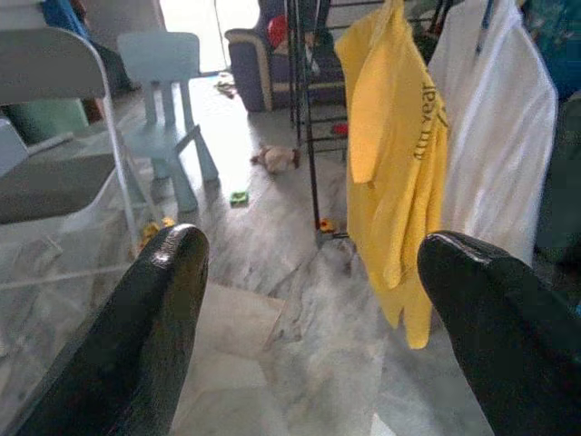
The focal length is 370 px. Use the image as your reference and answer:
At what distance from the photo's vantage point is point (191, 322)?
0.08 metres

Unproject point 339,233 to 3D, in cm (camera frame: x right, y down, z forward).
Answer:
(15.9, 6.1, 128.5)

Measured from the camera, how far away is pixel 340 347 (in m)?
0.96

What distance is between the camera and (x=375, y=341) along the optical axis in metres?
0.96

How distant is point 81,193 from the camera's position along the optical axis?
35.09 inches

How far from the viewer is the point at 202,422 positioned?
82.8 cm

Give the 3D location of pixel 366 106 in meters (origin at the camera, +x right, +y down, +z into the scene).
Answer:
(0.119, -0.181, 0.612)

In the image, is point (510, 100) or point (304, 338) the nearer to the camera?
point (510, 100)

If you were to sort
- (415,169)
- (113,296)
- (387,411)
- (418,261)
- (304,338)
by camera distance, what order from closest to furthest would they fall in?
(113,296) → (418,261) → (415,169) → (387,411) → (304,338)

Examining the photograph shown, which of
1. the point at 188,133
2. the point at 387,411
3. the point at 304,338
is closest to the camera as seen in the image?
the point at 387,411

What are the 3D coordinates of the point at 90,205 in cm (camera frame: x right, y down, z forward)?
(-46.7, -2.4, 84.9)

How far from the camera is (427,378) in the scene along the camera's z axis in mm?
878

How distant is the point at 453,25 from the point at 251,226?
0.94 metres

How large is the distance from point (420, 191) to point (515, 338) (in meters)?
0.53

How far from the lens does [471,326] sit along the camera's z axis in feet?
0.26

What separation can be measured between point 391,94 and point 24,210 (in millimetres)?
838

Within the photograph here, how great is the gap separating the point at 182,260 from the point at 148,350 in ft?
0.07

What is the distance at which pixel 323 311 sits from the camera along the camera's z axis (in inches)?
41.46

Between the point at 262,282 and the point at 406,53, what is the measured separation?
80.1 centimetres

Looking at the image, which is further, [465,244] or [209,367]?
[209,367]

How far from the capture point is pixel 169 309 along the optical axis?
0.227 feet

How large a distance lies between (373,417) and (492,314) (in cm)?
86.5

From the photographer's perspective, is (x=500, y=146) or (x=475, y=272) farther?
(x=500, y=146)
